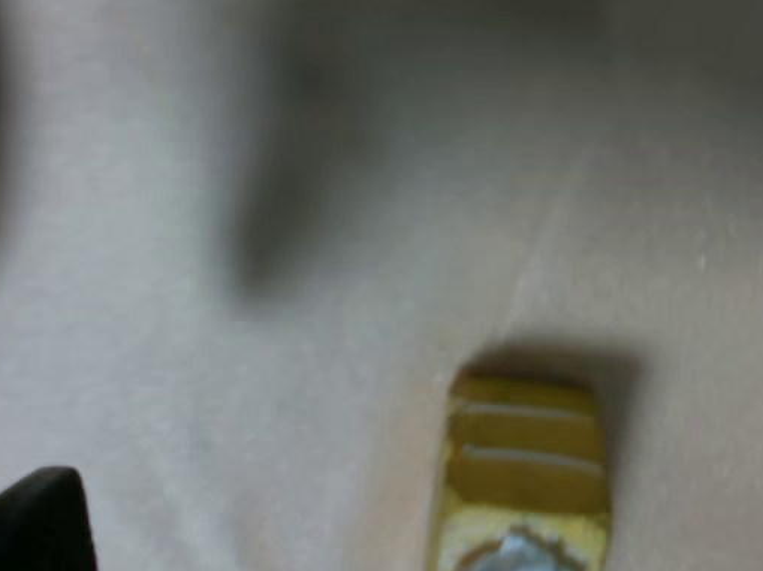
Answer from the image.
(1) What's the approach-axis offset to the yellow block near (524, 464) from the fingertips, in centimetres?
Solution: 1.7 centimetres
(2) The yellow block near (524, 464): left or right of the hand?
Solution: right
